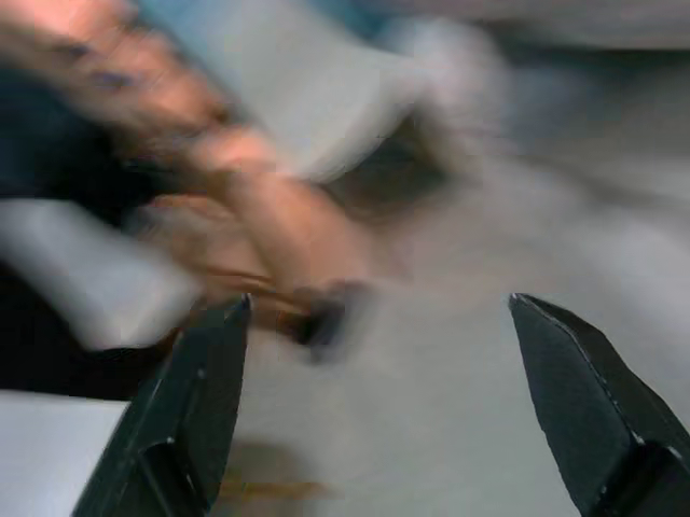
Prompt: pixel (556, 231) further from lens than pixel (613, 427)
(yes/no)
Response: yes

Prompt: Pixel (559, 275) is how far from the camera (centimetres)?
Response: approximately 83 cm

Prompt: Guess how far pixel (611, 228) is from the lens. In centimetres, please.
Response: approximately 82 cm

